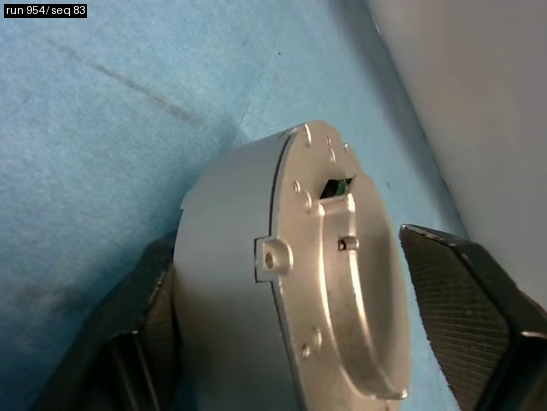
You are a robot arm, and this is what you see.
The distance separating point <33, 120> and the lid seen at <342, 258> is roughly 8 centimetres.
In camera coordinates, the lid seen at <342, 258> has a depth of 8 centimetres.
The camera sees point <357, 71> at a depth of 26 centimetres.
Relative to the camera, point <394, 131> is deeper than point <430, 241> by 22 centimetres.
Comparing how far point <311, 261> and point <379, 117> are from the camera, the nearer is point <311, 261>.
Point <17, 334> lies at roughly 7 centimetres from the camera.
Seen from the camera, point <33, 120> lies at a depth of 8 centimetres.
